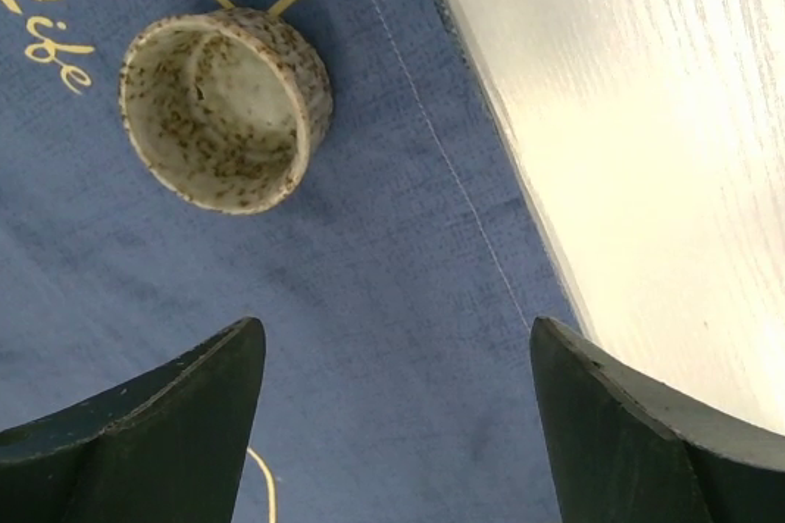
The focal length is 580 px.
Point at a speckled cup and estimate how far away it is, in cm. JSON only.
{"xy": [225, 91], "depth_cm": 23.0}
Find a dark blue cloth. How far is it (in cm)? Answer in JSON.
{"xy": [399, 279], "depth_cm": 26.4}
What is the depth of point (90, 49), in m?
0.24
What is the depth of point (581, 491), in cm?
10.8
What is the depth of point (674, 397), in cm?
9.3
